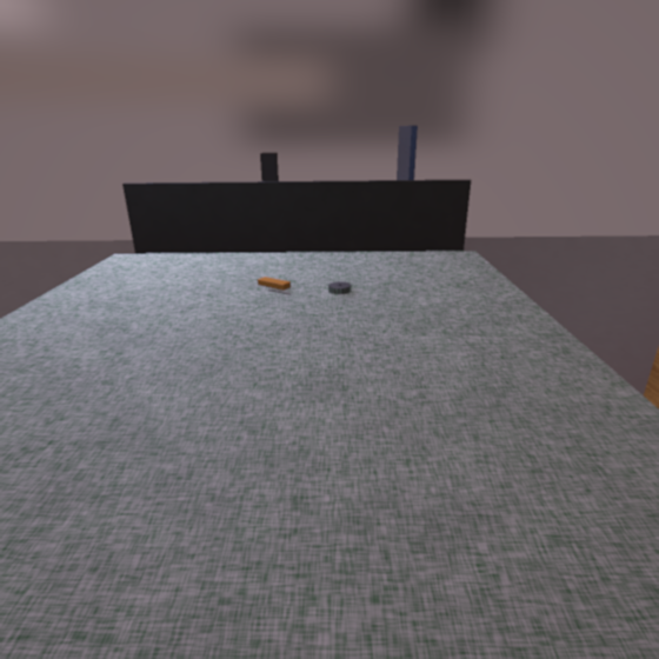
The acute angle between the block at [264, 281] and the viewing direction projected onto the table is 56 deg.
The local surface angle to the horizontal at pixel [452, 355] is 0 deg.
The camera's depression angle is 24 deg.
